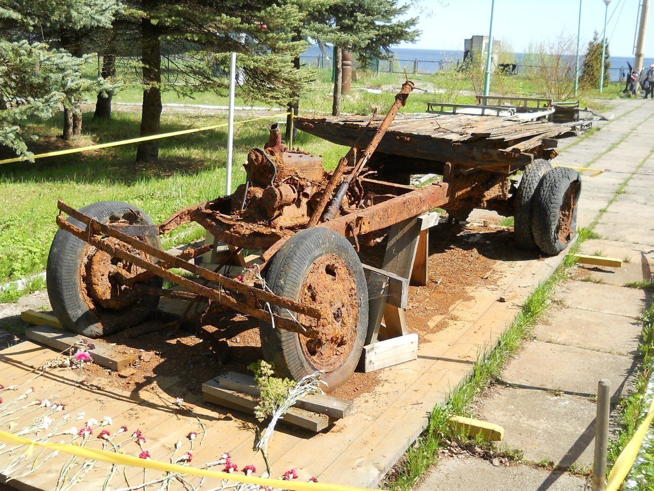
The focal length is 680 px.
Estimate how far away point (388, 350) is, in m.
4.695
